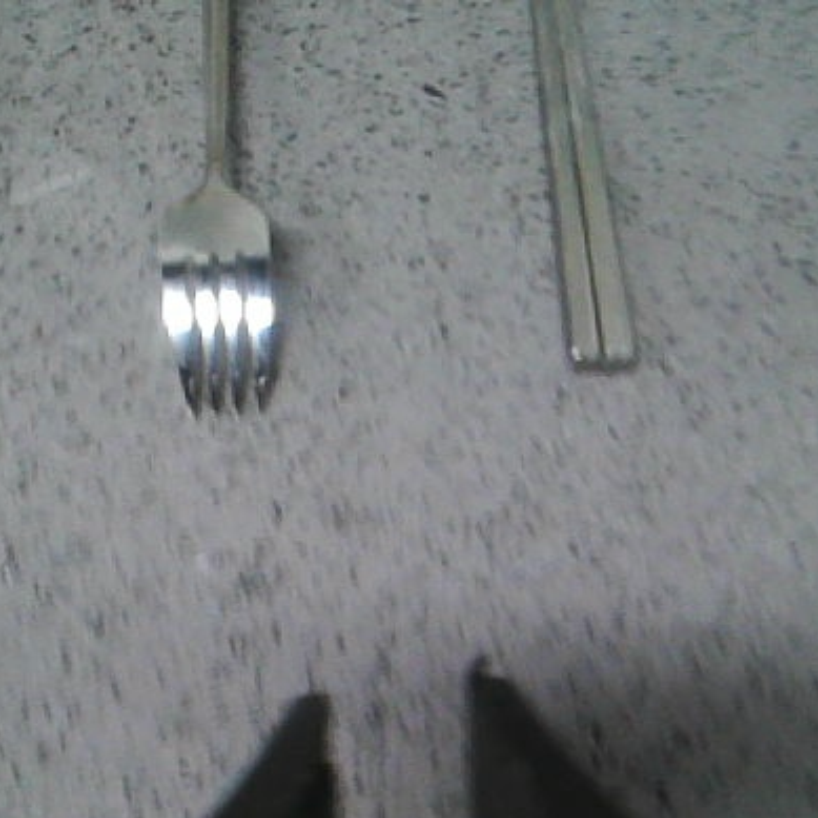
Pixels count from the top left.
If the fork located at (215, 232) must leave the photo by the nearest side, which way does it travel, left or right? left
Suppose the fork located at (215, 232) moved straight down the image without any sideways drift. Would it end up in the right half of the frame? no
